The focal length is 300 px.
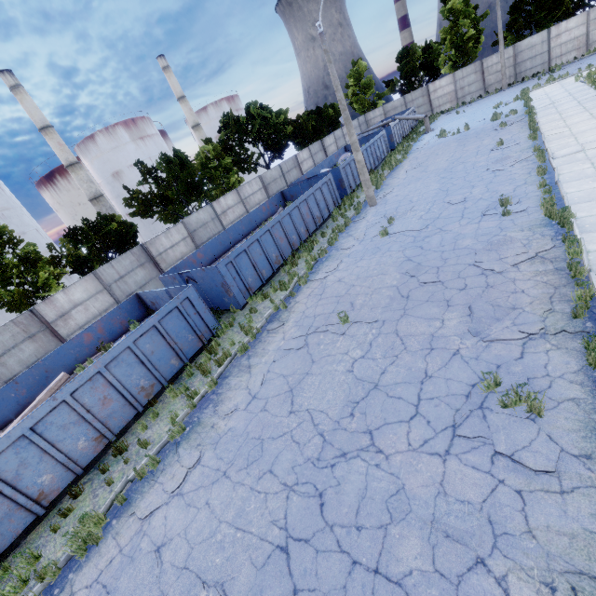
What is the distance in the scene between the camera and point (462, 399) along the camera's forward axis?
554cm

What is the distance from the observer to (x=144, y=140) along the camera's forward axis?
47.1 metres

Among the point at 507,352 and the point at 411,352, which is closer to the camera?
the point at 507,352

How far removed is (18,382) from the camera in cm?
1016

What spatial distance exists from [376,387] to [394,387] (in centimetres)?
38

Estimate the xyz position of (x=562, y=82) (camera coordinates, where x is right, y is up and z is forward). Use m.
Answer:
(21.64, 17.61, 24.34)

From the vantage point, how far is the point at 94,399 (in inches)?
324

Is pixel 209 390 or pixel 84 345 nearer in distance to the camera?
pixel 209 390

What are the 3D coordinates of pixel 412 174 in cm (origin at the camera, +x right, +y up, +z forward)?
(760, 822, 1984)

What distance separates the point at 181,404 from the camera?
900 centimetres

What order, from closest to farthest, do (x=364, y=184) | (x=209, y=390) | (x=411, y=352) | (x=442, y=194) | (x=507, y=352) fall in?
1. (x=507, y=352)
2. (x=411, y=352)
3. (x=209, y=390)
4. (x=442, y=194)
5. (x=364, y=184)

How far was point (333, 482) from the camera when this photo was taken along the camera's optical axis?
5230 mm

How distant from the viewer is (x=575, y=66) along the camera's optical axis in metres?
27.8

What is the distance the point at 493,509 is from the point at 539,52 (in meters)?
45.7

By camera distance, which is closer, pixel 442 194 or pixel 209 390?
pixel 209 390

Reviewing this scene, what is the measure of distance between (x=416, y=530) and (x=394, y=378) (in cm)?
283

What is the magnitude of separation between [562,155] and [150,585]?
19080mm

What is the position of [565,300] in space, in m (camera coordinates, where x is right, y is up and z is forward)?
(5.78, -0.05, 6.43)

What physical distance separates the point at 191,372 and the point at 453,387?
7.90 m

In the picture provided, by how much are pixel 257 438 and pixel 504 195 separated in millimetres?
12550

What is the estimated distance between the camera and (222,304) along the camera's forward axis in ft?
43.1

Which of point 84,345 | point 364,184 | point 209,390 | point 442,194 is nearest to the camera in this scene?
point 209,390

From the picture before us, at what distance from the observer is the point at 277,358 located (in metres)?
8.89
